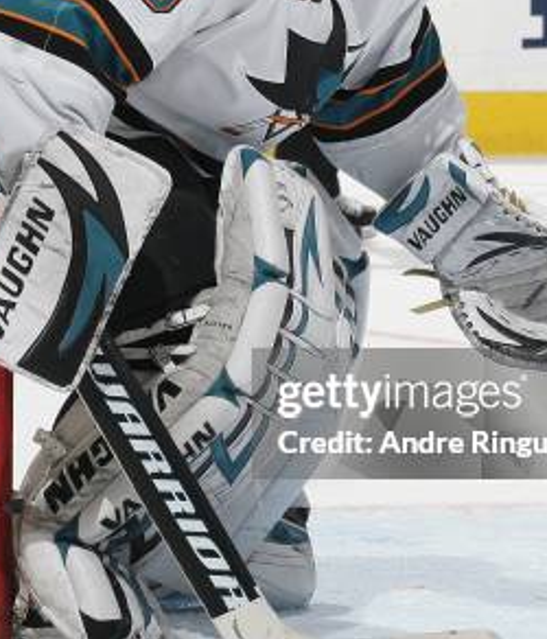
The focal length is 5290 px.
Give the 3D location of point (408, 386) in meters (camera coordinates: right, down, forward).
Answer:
(0.20, 0.10, 8.01)

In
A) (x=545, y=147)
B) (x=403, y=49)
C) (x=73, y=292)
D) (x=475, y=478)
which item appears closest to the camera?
(x=73, y=292)

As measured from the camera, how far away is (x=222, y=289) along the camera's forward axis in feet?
16.6

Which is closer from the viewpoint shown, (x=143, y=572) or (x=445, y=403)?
(x=143, y=572)

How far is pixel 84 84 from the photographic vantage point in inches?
190

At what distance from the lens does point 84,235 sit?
465 centimetres

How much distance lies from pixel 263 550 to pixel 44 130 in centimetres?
92

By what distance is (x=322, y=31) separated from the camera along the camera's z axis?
5.18 metres

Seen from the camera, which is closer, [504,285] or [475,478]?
[504,285]

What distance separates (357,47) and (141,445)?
686 millimetres

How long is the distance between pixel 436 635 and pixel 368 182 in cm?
103

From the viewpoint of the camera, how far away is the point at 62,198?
15.3 ft

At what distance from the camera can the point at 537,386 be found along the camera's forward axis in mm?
7684

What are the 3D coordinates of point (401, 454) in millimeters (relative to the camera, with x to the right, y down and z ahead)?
(170, 179, 7047)

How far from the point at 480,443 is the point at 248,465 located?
6.87 feet

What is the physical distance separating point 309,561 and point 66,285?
3.44ft

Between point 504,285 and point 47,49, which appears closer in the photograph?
point 47,49

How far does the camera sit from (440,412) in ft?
25.7

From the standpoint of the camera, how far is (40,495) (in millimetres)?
5242

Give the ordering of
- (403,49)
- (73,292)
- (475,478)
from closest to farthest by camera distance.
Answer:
(73,292), (403,49), (475,478)

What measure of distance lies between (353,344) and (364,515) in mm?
1148

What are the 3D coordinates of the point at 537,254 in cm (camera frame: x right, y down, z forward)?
(28, -7, 571)

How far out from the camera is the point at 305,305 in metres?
5.03
